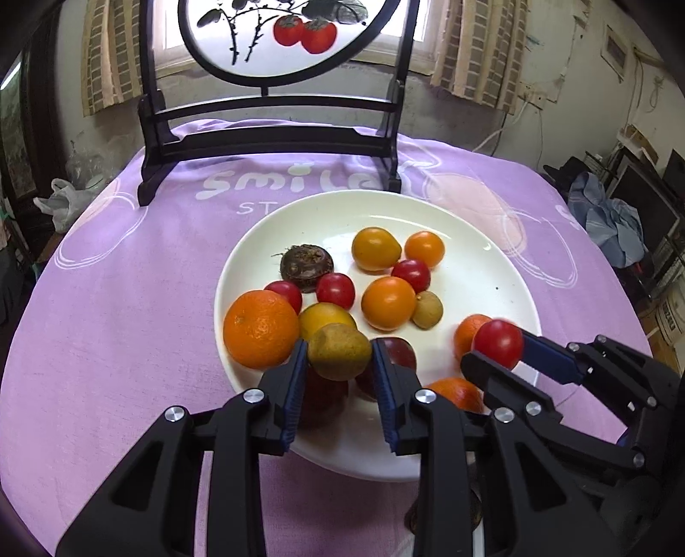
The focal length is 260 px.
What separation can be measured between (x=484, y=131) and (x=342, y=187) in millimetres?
929

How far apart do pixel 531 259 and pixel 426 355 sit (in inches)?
8.46

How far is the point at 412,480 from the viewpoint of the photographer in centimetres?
10.3

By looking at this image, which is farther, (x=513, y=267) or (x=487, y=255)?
(x=487, y=255)

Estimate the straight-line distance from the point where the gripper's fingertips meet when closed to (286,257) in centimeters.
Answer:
10.0

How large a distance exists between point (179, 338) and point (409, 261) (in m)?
0.19

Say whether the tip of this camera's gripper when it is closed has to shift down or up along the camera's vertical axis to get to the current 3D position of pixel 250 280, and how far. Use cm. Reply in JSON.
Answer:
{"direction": "up", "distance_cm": 3.7}

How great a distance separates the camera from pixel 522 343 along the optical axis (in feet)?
0.37

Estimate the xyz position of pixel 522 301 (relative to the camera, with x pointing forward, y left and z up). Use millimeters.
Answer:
(192, -162, -17)

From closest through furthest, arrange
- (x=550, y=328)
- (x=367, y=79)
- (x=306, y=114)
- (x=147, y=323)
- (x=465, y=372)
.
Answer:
(x=465, y=372) < (x=147, y=323) < (x=550, y=328) < (x=367, y=79) < (x=306, y=114)

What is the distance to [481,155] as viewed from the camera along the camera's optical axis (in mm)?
438

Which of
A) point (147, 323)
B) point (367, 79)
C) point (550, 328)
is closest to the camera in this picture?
point (147, 323)

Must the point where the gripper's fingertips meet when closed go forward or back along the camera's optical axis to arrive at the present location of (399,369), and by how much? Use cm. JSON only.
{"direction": "back", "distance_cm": 3.6}

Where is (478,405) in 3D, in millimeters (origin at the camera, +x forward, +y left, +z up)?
(121, -78, -69)

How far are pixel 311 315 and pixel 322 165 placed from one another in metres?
0.26

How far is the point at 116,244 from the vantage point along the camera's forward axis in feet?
0.71

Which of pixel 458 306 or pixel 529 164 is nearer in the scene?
pixel 458 306

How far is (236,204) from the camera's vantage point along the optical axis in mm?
267

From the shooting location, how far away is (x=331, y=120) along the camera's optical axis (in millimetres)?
835

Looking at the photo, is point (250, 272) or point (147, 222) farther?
point (147, 222)

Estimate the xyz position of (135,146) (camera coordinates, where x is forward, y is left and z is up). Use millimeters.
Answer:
(738, 845, 564)

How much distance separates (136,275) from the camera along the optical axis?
0.643 feet

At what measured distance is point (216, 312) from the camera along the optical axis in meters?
0.15

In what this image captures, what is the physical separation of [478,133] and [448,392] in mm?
1098

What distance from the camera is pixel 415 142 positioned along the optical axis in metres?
0.42

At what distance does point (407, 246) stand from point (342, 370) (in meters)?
0.14

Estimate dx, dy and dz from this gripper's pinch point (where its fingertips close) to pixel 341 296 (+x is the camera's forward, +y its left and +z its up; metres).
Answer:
(0.049, -0.002, 0.025)
